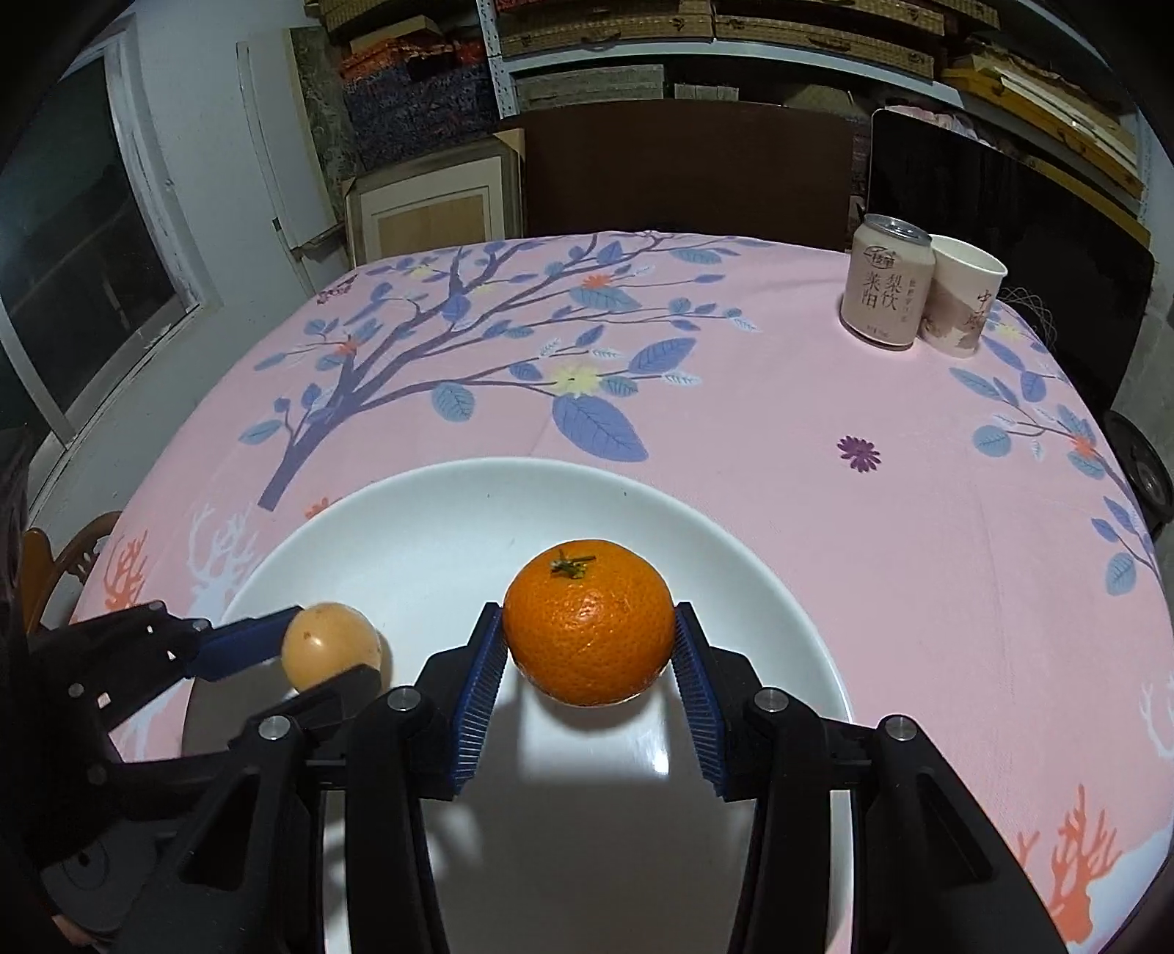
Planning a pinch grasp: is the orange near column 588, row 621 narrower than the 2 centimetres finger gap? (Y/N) N.
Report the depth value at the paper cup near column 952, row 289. Roughly 22.2 centimetres.
